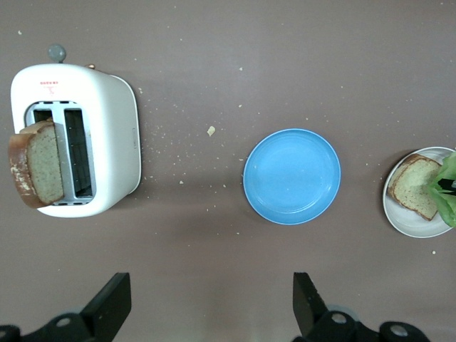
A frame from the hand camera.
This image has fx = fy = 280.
Query: How far forward until the jaws are level with the blue plate near (x=292, y=171) (cm)? Roughly is fine.
Result: 42
Query: What distance is the slice near (x=32, y=151) from the robot's fingertips (cm)? Roughly is fine.
Result: 30
Query: The blue plate near (x=292, y=171) sits on which side of the fingers, left or right?
Result: right
Query: How far is the toaster near (x=89, y=103) beyond where the jaws currently end, along the gripper axis (cm)? Roughly is fine.
Result: 23
